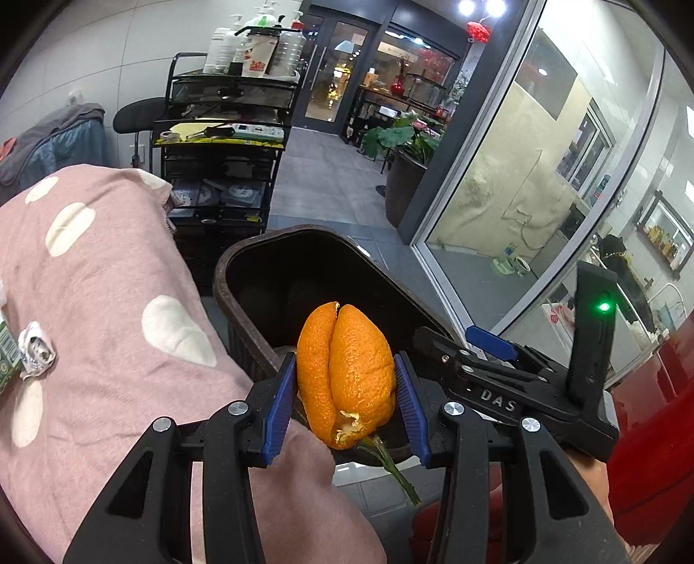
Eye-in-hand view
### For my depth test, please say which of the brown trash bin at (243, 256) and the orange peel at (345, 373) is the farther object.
The brown trash bin, I'd say.

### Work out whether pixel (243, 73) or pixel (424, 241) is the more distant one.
pixel (424, 241)

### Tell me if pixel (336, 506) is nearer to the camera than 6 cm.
No.

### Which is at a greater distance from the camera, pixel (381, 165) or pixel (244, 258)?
Looks like pixel (381, 165).

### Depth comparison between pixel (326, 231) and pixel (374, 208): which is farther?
Pixel (374, 208) is further.

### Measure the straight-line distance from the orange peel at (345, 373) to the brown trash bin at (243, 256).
I'd say 25.4 cm.

